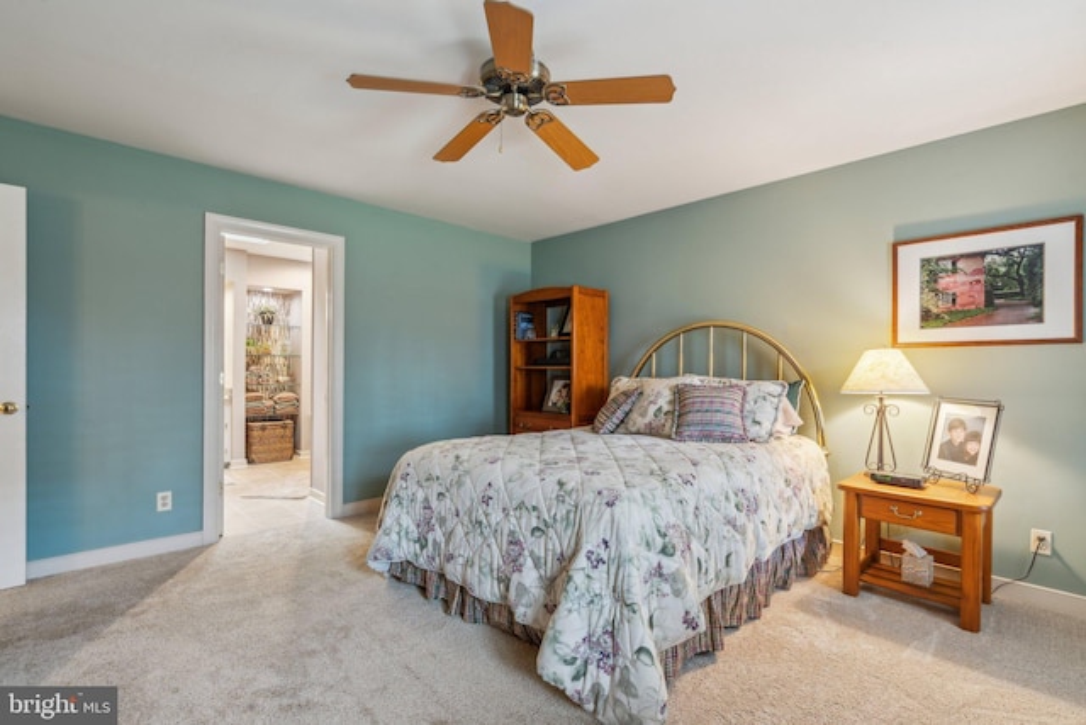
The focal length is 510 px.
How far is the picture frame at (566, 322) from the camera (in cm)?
432.8
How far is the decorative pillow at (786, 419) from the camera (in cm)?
300.2
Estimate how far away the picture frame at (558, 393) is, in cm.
446.9
